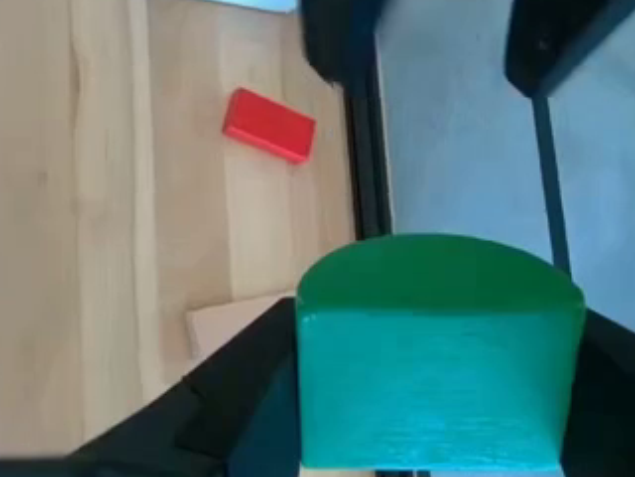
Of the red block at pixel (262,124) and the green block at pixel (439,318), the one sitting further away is the red block.
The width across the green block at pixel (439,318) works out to 4 cm.
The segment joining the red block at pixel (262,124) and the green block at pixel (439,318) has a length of 36 cm.
